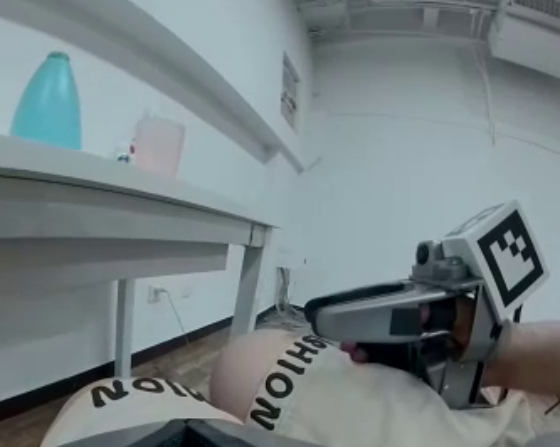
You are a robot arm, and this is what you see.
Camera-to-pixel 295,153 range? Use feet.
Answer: 7.8 feet.
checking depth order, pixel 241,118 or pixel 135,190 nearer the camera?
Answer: Pixel 135,190.
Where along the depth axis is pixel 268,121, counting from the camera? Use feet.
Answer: 5.8 feet.
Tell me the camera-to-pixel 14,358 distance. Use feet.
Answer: 1.4 feet.
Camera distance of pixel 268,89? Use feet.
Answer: 5.8 feet.
